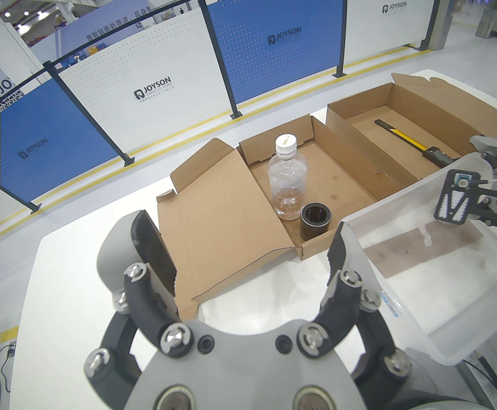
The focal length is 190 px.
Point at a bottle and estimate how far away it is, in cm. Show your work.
Location: (287, 183)
Edges: (268, 174), (306, 178)
Size in the image = sqrt((306 - 268)^2 + (178 - 174)^2) = 38 px
Actual size: about 6.4 cm
Distance = focal length * actual size / size in the image = 190 * 6.4 / 38 = 32.0 cm
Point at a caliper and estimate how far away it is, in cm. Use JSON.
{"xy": [412, 142], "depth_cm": 43.0}
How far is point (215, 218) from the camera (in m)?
0.405
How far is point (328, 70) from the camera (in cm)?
226.0
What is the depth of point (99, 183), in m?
2.181
